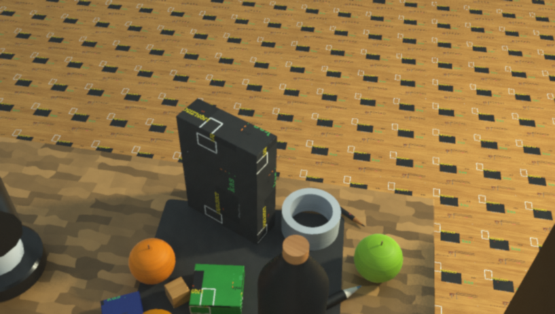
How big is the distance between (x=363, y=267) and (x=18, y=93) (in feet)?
7.128

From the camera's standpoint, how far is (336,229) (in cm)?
104.9

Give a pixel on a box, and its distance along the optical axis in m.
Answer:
(228, 169), 0.960 m

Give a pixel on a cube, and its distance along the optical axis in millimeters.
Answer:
(177, 292), 952 millimeters

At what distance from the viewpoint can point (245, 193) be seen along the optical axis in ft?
3.195

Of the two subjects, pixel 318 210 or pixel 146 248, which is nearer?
pixel 146 248

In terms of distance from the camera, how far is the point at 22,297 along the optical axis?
0.974 metres

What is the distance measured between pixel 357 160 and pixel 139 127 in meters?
0.924

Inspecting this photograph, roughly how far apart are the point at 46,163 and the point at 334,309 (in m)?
0.634

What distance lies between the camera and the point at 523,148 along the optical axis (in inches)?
97.53

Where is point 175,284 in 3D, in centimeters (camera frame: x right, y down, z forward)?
(-16.4, 20.5, 96.2)

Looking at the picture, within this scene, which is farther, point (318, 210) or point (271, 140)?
point (318, 210)

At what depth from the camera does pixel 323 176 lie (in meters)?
2.344

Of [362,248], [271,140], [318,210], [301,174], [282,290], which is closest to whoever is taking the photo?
[282,290]

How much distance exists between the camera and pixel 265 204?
3.296 feet

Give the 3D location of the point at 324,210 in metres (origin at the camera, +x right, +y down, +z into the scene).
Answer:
(0.087, 0.097, 1.092)

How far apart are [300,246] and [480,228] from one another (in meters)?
1.671

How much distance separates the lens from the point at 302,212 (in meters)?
1.110

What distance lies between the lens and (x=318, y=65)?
2846 millimetres
